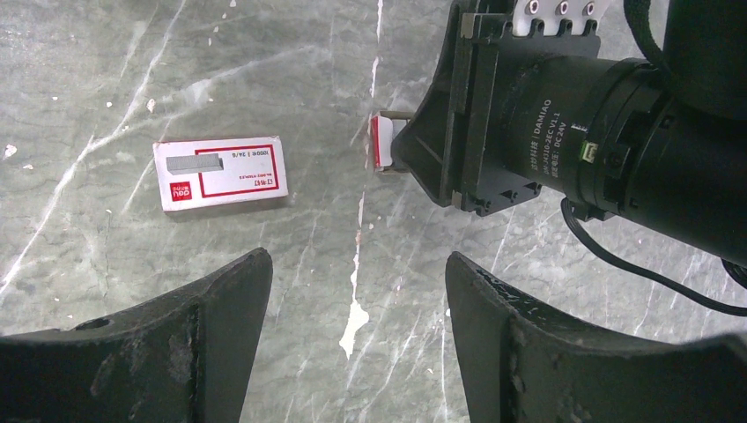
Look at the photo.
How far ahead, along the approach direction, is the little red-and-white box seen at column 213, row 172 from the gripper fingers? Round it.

7 cm from the fingertips.

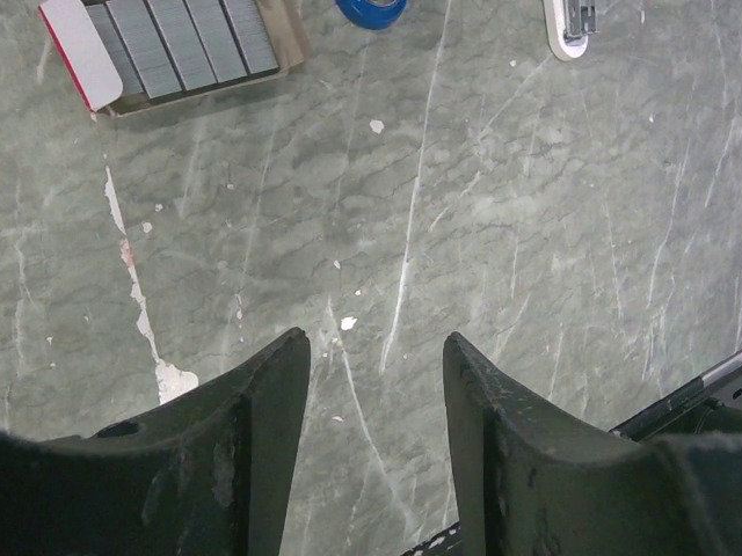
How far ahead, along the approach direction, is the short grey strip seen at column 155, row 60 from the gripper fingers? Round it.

10 cm from the fingertips.

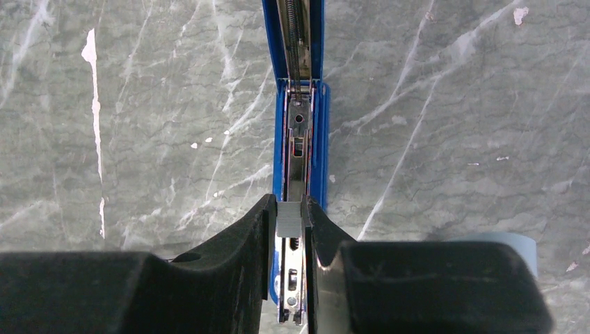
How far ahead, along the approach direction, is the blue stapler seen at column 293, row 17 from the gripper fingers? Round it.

6 cm from the fingertips.

